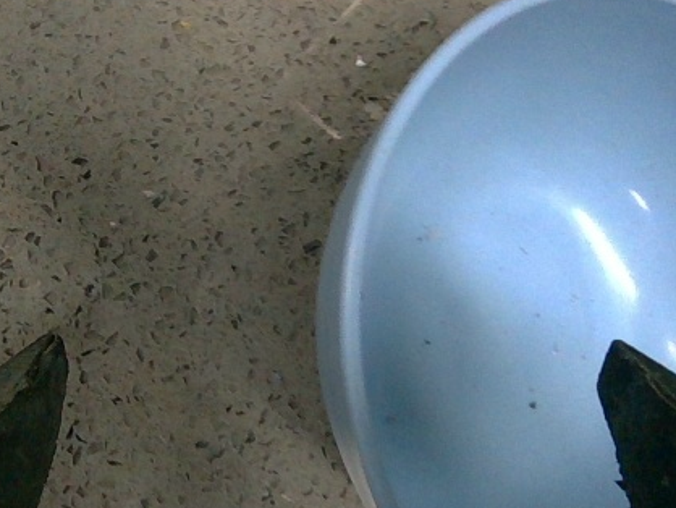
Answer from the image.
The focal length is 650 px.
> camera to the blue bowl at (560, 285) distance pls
Depth: 0.181 meters.
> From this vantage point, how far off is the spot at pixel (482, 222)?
It's 0.172 meters away.
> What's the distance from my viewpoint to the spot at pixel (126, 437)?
It's roughly 0.132 meters from the lens.
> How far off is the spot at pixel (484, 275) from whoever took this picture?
It's roughly 0.172 meters from the lens.
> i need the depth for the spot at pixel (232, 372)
Maybe 0.143 meters.
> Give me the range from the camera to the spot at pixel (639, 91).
The spot at pixel (639, 91) sits about 0.154 meters away.
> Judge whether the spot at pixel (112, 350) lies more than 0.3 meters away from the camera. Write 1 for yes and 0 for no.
0
